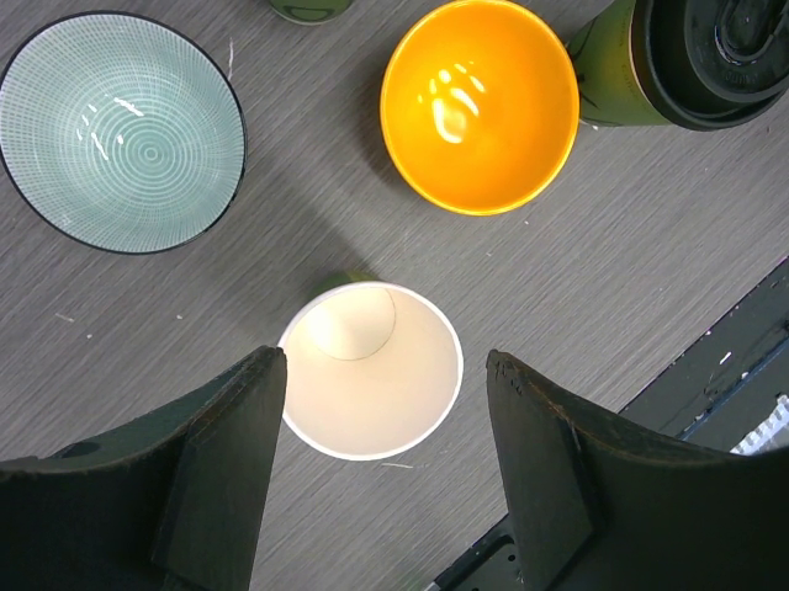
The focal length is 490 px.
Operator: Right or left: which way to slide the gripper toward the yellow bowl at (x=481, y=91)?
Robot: right
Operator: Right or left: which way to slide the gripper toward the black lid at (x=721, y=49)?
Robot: right
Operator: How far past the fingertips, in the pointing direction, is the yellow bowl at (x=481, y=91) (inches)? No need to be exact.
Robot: 8 inches
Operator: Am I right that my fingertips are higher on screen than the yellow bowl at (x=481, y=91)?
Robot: no
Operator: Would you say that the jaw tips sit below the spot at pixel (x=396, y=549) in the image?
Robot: no
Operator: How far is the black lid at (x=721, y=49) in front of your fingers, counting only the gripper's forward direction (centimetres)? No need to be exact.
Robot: 13 centimetres
